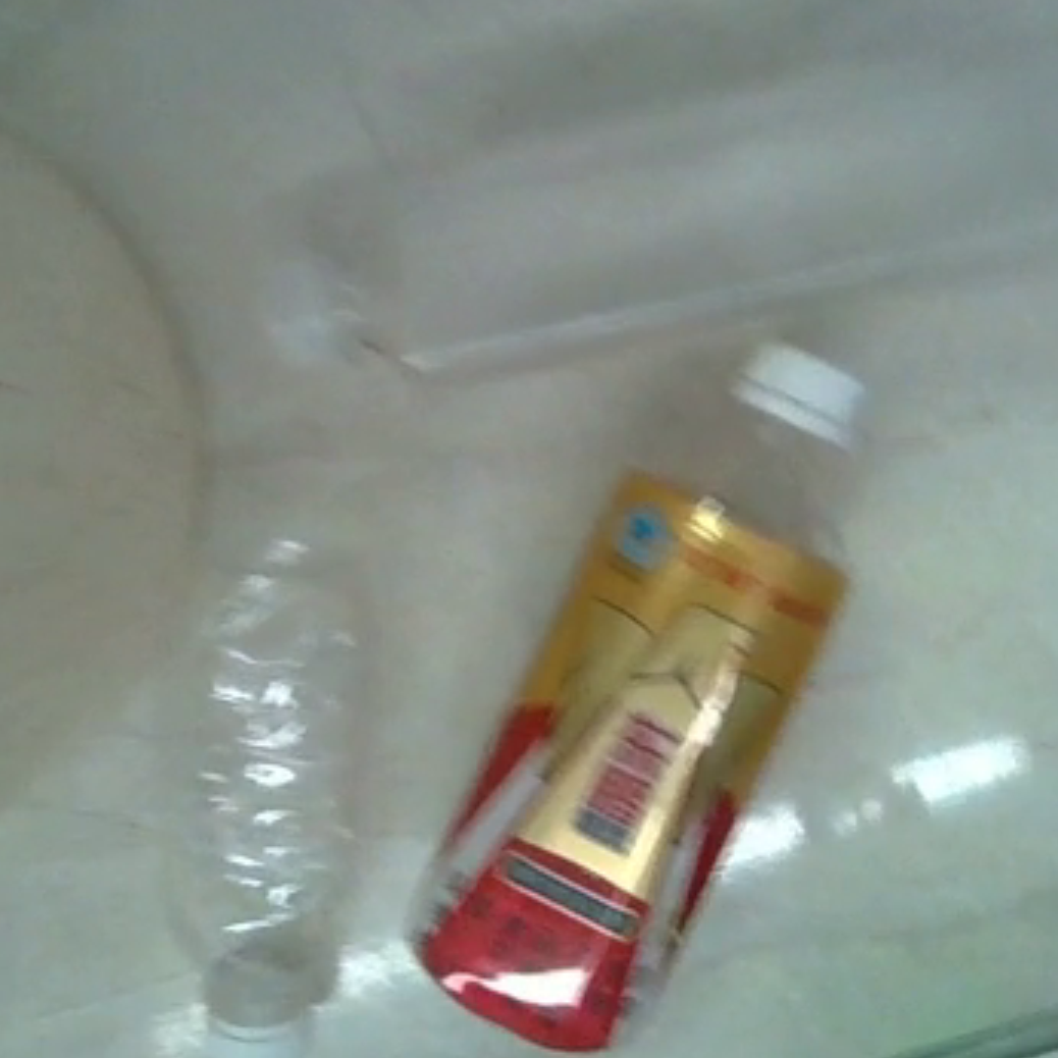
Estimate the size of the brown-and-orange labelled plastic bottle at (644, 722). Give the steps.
Actual span: about 18.2 cm
Edges: (497, 1023), (822, 361)
Span in the image = sqrt((822 - 497)^2 + (1023 - 361)^2) = 737 px
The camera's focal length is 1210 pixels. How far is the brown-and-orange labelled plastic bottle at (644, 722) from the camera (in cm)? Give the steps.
Depth = focal length * actual span / span in the image = 1210 * 18.2 / 737 = 29.9 cm
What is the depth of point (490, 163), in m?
0.336
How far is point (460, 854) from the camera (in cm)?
30.2
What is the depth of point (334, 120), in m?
0.340
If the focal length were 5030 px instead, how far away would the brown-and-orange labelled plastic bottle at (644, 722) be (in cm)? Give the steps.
Depth = focal length * actual span / span in the image = 5030 * 18.2 / 737 = 124.2 cm
